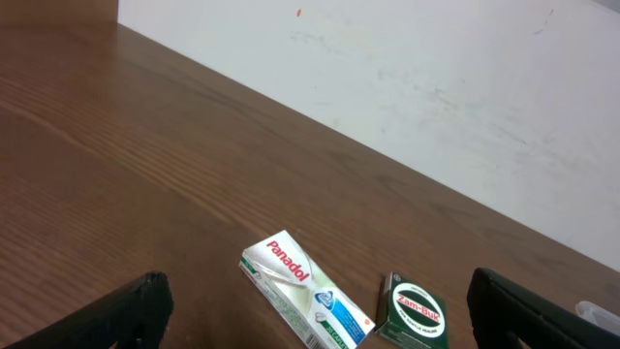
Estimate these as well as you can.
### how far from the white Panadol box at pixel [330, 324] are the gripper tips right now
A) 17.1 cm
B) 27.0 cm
A

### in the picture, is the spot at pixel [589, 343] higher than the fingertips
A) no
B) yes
A

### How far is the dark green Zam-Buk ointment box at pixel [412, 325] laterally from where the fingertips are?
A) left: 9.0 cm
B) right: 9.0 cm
B

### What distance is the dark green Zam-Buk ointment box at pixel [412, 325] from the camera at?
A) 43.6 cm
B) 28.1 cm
B

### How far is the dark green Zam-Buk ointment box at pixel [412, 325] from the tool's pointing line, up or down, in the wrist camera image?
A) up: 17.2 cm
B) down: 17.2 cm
B

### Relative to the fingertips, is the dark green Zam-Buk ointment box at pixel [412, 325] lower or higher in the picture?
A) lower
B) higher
A

